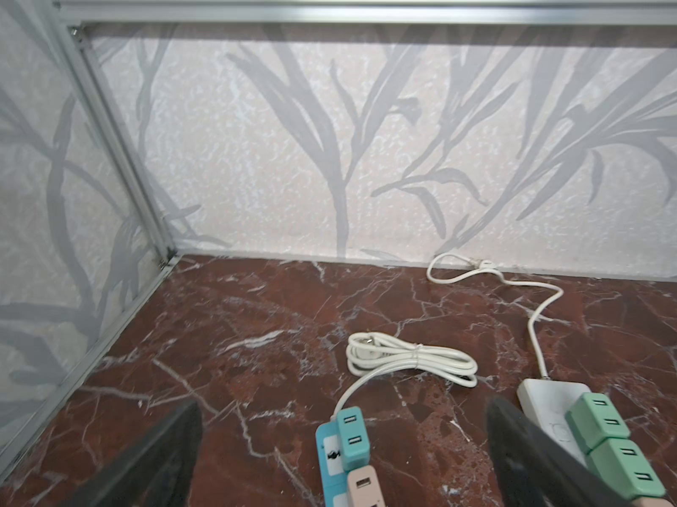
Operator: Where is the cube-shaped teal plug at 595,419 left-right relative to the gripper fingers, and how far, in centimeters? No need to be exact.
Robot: 26 centimeters right, approximately.
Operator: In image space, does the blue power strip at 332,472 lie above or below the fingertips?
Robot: In the image, the blue power strip at 332,472 is below the fingertips.
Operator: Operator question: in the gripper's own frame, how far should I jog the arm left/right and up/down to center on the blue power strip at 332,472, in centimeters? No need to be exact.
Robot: Go 1 centimeter left and 23 centimeters down.
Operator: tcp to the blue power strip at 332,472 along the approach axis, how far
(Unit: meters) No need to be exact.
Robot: 0.10 meters forward.
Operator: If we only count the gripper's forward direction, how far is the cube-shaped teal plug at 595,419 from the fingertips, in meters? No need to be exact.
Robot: Something like 0.12 meters.
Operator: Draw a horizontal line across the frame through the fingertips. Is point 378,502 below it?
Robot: Yes.
